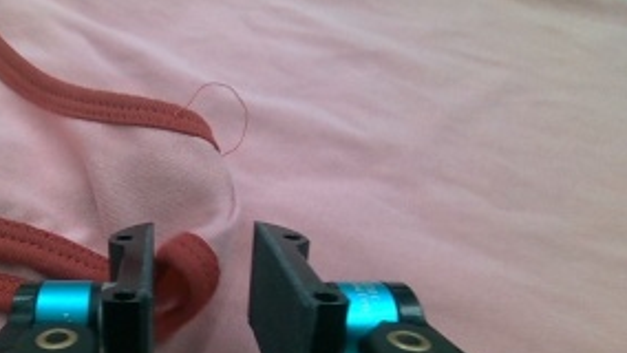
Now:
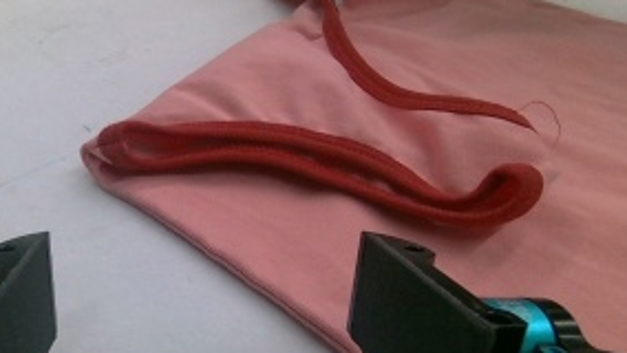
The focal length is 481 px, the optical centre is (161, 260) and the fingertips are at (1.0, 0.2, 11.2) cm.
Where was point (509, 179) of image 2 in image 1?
[171, 269]
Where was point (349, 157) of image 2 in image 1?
out of view
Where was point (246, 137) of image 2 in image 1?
out of view
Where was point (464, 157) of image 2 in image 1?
[128, 203]
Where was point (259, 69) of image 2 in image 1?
out of view
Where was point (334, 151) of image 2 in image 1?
out of view
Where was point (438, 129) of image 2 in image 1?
[92, 156]
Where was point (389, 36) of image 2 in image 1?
out of view
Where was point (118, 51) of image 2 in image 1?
out of view
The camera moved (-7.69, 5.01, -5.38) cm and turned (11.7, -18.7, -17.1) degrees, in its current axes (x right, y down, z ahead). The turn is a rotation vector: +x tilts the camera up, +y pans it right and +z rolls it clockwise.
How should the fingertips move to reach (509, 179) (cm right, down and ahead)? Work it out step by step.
Same point in image 1: (171, 269)
Lens distortion: small
Without the rotation = (171, 269) rotated by (-11.7, 18.7, 17.1) degrees = (316, 400)
Shift in y = 400 - 179 = 221 px
Pixels from centre = 400 - 260 = 140 px
Depth = (focal length · move down - pixels from centre · move ahead) / shift = (481 · 5.01 - 140 · (-5.38)) / 221 = (2409.81 - (-753.2)) / 221 = 3163.01 / 221 = 14.3 cm
Right of the camera ≈ 10.5 cm
Down from the camera ≈ -2.4 cm
From the fingertips = (right, down, depth) - fingertips = (10.5, -2.4, 14.3) - (1.0, 0.2, 11.2) = (9.5, -2.6, 3.1) cm
Would the fingertips close on that exact spot? no
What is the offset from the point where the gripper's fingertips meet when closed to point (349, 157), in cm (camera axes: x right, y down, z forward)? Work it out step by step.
Same point in image 1: out of view, so can't triangulate
Depth ≈ 17.3 cm
Right of the camera = (x - centre x) · depth / focal length = (349 - 161) · 17.3 / 481 = 6.8 cm
Down from the camera = (y - centre y) · depth / focal length = (157 - 260) · 17.3 / 481 = -3.7 cm
From the fingertips = (right, down, depth) - fingertips = (6.8, -3.7, 17.3) - (1.0, 0.2, 11.2) = (5.8, -3.9, 6.1) cm
Would the fingertips close on that exact spot? no
